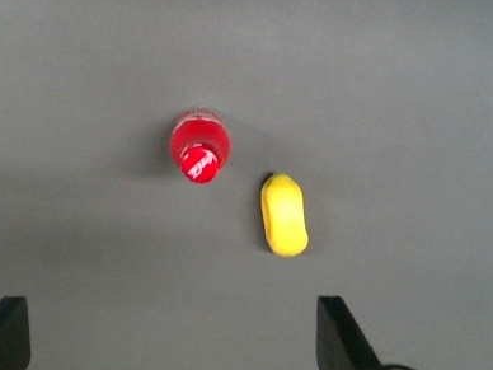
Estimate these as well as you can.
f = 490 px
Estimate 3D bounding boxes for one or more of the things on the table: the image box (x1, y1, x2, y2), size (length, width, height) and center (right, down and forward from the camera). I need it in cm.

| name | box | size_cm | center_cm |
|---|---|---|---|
| red bottle | [170, 108, 231, 183] | [4.7, 4.1, 18.4] | [-4.2, -4.4, 43.4] |

